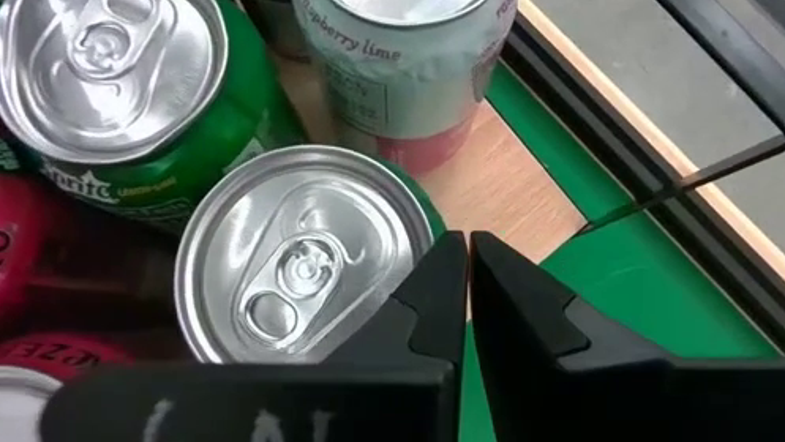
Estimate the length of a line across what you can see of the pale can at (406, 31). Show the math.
Physical span ≈ 5.5 cm
Edges: (304, 31), (509, 31)
Span in the image = 509 − 304 = 205 px
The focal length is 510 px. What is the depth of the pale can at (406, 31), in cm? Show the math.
Depth = focal length × physical span / span in the image = 510 × 5.5 / 205 = 13.7 cm
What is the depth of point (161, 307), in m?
0.181
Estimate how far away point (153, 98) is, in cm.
11.6
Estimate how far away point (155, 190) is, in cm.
11.8
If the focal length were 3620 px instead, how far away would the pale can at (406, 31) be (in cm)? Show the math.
Depth = focal length × physical span / span in the image = 3620 × 5.5 / 205 = 97.1 cm
